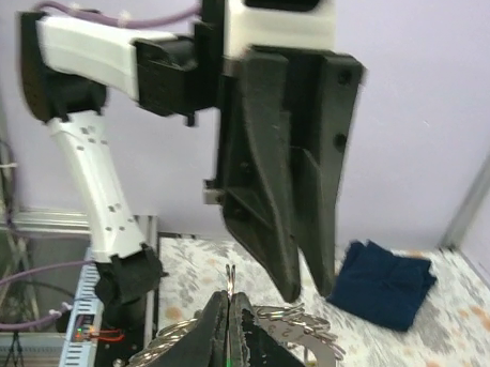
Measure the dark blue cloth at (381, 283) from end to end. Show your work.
Real size ≈ 16.3 cm
Edges: (342, 267), (423, 300)
Size in the image = √((423 - 342)² + (300 - 267)²) = 87 px
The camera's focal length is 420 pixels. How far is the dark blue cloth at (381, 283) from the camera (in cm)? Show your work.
Distance = focal length × real size / size in the image = 420 × 16.3 / 87 = 78.7 cm
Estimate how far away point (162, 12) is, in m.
0.683
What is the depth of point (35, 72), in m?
0.473
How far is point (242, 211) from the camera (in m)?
0.244
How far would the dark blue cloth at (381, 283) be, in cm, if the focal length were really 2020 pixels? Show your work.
Distance = focal length × real size / size in the image = 2020 × 16.3 / 87 = 378.5 cm
